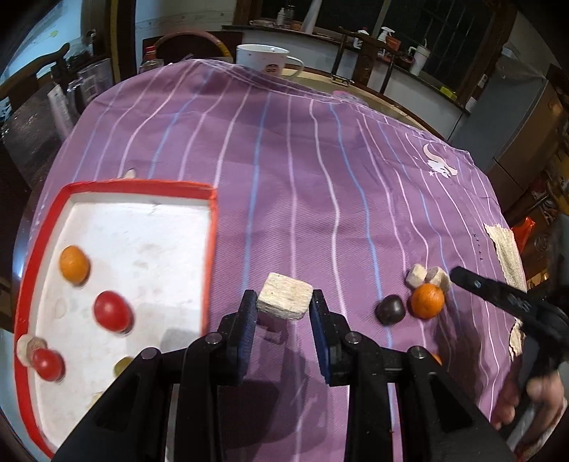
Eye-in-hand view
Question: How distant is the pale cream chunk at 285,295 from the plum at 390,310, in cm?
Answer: Roughly 11.5 centimeters

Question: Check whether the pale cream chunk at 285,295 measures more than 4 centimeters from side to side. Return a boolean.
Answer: False

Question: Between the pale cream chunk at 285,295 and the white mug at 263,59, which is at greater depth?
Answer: The white mug

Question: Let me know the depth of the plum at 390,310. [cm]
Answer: Roughly 16.8 centimeters

